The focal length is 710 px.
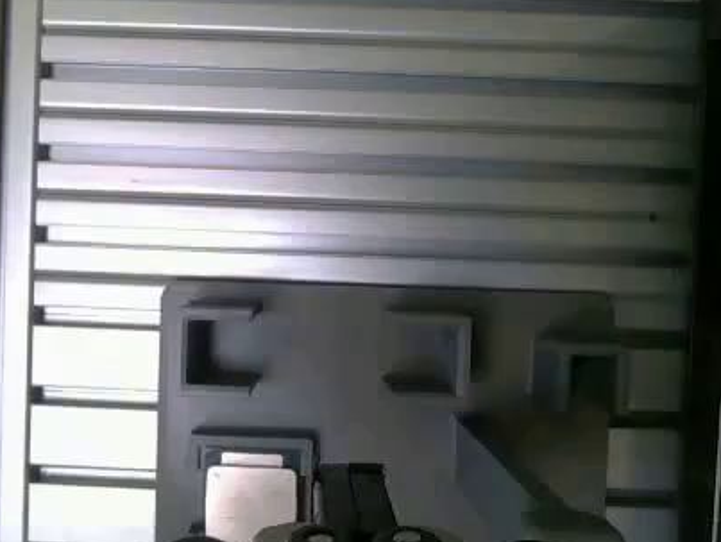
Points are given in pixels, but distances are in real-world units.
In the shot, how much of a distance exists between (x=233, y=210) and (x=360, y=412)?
0.115 meters

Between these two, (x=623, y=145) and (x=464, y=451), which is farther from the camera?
(x=623, y=145)

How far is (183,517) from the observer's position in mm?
334

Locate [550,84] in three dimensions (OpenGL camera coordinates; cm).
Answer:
(9.0, 8.9, -35.0)

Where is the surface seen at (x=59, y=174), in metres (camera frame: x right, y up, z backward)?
(-0.146, 0.047, -0.333)

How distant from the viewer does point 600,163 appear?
352mm

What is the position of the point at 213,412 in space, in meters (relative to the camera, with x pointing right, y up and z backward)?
(-0.071, -0.068, -0.334)

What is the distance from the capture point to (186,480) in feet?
1.095

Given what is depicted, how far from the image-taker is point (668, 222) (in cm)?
35.6

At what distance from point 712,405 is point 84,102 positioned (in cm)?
33.1

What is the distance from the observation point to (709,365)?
34.5 centimetres

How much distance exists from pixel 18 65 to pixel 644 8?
303 mm

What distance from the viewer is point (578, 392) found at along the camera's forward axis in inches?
13.22

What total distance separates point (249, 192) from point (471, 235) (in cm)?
10.9

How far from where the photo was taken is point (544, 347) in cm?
33.0

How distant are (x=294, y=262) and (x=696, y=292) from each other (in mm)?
191

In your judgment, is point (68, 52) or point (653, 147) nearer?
point (68, 52)

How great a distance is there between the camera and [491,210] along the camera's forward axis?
0.350 meters

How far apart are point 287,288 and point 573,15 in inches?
7.48

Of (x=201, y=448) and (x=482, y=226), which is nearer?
(x=201, y=448)

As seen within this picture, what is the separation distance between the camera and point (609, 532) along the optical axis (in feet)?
0.689
